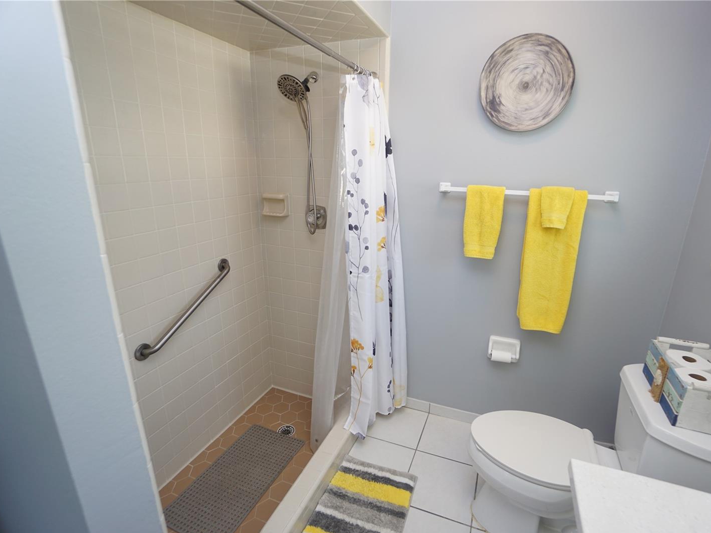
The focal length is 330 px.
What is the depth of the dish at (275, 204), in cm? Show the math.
Opposite edges: (262, 205), (288, 205)
Actual span: about 16.3 cm
Span in the image = 288 - 262 = 26 px
Depth = focal length * actual span / span in the image = 330 * 16.3 / 26 = 206.9 cm
